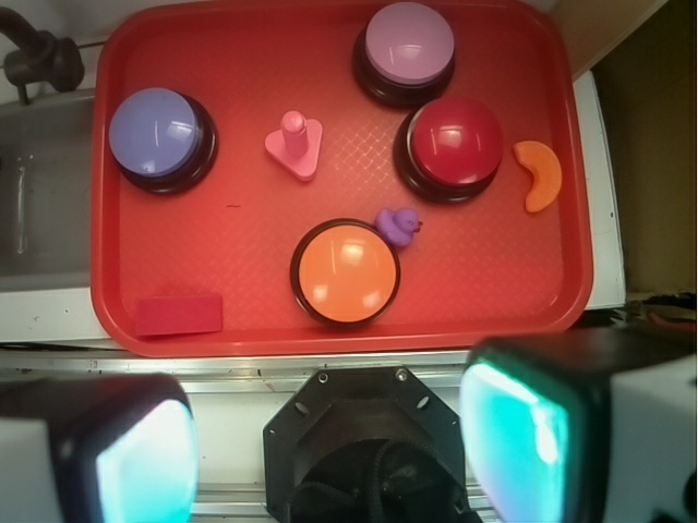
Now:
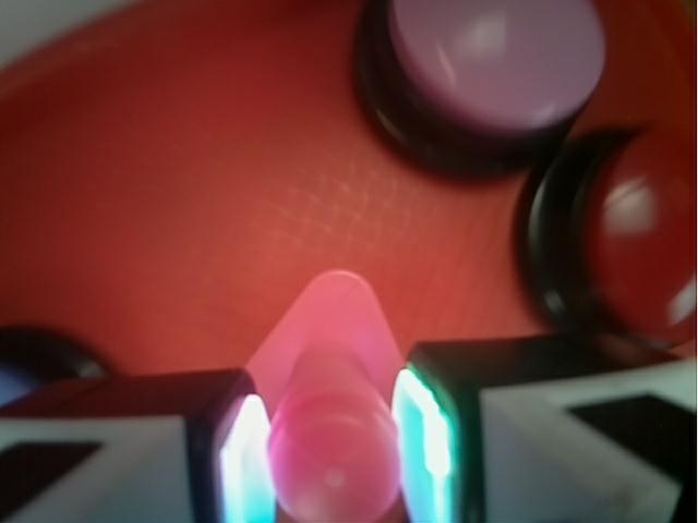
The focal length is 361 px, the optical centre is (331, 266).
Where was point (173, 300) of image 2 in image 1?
[254, 107]
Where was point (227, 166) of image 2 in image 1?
[298, 63]
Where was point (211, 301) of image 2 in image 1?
[269, 113]
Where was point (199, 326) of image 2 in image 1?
[260, 121]
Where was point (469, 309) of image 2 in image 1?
[378, 158]
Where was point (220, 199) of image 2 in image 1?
[290, 75]
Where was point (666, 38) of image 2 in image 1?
[543, 73]
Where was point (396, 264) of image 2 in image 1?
[353, 127]
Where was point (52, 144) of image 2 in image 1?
[228, 29]
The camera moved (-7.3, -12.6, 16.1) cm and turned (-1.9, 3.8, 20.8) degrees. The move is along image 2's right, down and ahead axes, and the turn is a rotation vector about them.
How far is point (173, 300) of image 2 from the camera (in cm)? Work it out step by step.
Match in image 1: (254, 107)
Lens distortion: small
Without the rotation = (254, 107) rotated by (1.9, -3.8, -20.8) degrees = (172, 133)
Disparity in y = 133 - 300 = -167 px
Pixels from centre = 133 - 266 = -133 px
Depth = (focal length × move down - pixels from centre × move ahead) / disparity = (361 × (-12.6) - (-133) × 16.1) / (-167) = (-4548.6 - (-2141.3)) / (-167) = -2407.3 / (-167) = 14.4 cm
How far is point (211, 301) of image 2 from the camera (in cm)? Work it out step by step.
Match in image 1: (269, 113)
Lens distortion: small
Without the rotation = (269, 113) rotated by (1.9, -3.8, -20.8) degrees = (189, 134)
Disparity in y = 134 - 301 = -167 px
Pixels from centre = 134 - 266 = -132 px
Depth = (focal length × move down - pixels from centre × move ahead) / disparity = (361 × (-12.6) - (-132) × 16.1) / (-167) = (-4548.6 - (-2125.2)) / (-167) = -2423.4 / (-167) = 14.5 cm
